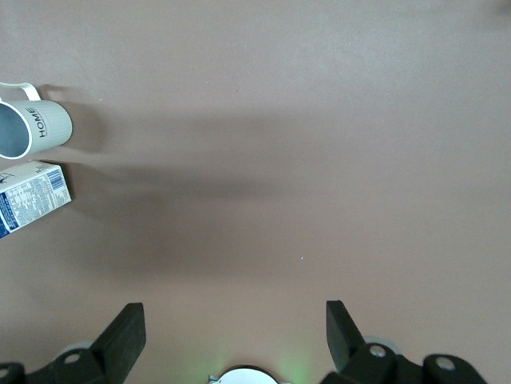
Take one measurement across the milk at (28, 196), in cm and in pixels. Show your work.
Physical span ≈ 9.5 cm
Edges: (18, 166), (36, 219)
Apparent span = sqrt((36 - 18)^2 + (219 - 166)^2) = 56 px
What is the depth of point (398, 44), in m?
0.437
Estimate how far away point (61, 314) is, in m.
0.679
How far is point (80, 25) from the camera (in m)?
0.472
